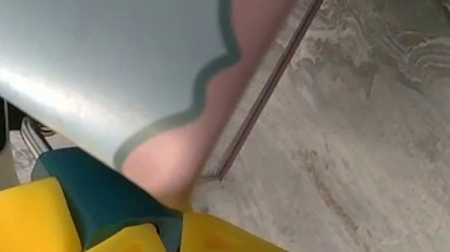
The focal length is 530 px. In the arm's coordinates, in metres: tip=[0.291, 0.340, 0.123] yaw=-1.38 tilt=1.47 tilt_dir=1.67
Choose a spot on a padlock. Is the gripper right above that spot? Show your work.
Padlock: pixel (87, 191)
Going straight down, the gripper lands at: (173, 248)
Error right in the picture: about -0.008 m
Error up in the picture: about 0.008 m
Picture right, in the arm's axes = (cos(yaw), sin(yaw)) = (cos(-1.38), sin(-1.38)) = (0.190, -0.982)
Picture up, in the arm's axes = (-sin(yaw), cos(yaw)) = (0.982, 0.190)
Move = error right * picture right + error up * picture up = -0.008 * (0.190, -0.982) + 0.008 * (0.982, 0.190) = (0.006, 0.009) m
New position = tip + move = (0.291, 0.340) + (0.006, 0.009) = (0.297, 0.349) m
Distance to move = sqrt(0.006^2 + 0.009^2) = 0.011 m
Lined up (within 0.02 m)? 0.011 < 0.02, so yes
